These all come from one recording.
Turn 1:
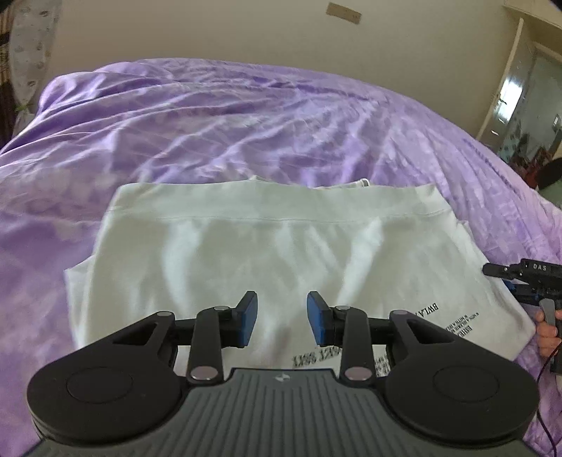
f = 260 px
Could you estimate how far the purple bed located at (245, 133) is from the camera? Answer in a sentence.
From where the picture was taken, the purple bed located at (245, 133) is about 40.6 cm away.
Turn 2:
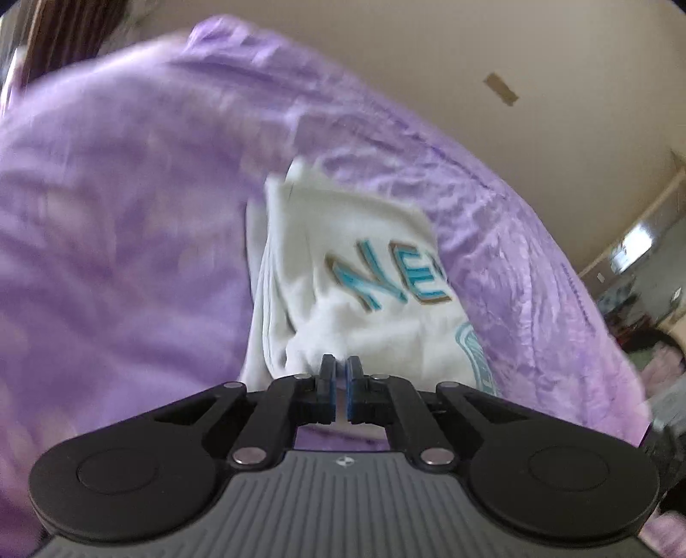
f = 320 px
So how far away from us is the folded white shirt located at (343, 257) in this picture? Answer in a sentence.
Relative to the camera, the folded white shirt located at (343, 257) sits at a depth of 30.9 cm.
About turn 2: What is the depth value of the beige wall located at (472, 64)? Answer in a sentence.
Relative to the camera, the beige wall located at (472, 64) sits at a depth of 141.8 cm.
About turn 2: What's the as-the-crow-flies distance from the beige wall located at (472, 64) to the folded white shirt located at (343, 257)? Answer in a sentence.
The 3D distance between the beige wall located at (472, 64) and the folded white shirt located at (343, 257) comes to 183.5 cm.
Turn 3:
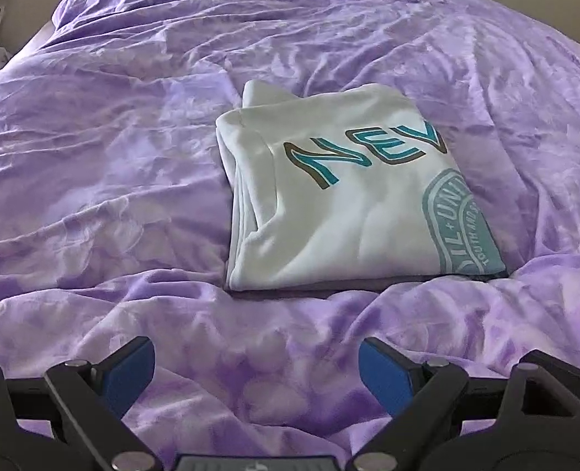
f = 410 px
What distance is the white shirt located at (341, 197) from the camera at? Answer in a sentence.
Seen from the camera, the white shirt located at (341, 197) lies at a depth of 35.9 cm.
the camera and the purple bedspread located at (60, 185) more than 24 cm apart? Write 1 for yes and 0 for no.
1
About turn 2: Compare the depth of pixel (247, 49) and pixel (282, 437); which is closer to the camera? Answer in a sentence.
Comparing how far pixel (247, 49) and pixel (282, 437) are from the camera, the nearer is pixel (282, 437).
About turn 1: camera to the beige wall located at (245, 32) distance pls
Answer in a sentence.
From the lens, the beige wall located at (245, 32) is about 123.9 cm away.
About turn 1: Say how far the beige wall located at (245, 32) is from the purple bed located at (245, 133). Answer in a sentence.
The distance of the beige wall located at (245, 32) from the purple bed located at (245, 133) is about 136.7 cm.
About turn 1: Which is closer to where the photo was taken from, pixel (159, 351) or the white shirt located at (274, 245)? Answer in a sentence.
Pixel (159, 351) and the white shirt located at (274, 245) differ in depth, and the closer of them is pixel (159, 351).
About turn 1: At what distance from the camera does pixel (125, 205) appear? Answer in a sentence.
Pixel (125, 205) sits 23.6 cm from the camera.
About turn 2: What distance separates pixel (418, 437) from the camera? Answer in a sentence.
Pixel (418, 437) has a depth from the camera of 6.7 cm.
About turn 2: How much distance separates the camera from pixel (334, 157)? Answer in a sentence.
Relative to the camera, pixel (334, 157) sits at a depth of 45.1 cm.
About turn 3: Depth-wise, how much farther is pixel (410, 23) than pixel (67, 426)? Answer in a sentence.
Behind pixel (67, 426), at a greater camera distance, sits pixel (410, 23), by 80.0 cm.
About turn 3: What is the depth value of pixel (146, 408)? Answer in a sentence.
The z-distance from the camera to pixel (146, 408) is 18.5 cm.
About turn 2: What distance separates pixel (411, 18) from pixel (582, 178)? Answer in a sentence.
Taking depth into account, pixel (411, 18) and pixel (582, 178) are 169.5 cm apart.
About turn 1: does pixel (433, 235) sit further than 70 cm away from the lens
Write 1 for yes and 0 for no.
0
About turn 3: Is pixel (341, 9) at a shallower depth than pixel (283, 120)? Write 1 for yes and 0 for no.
0
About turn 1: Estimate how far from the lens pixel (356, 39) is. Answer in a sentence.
The distance from the camera to pixel (356, 39) is 139.5 cm.
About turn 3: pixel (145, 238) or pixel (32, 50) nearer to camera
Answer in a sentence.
Between pixel (145, 238) and pixel (32, 50), the lens is nearest to pixel (145, 238).
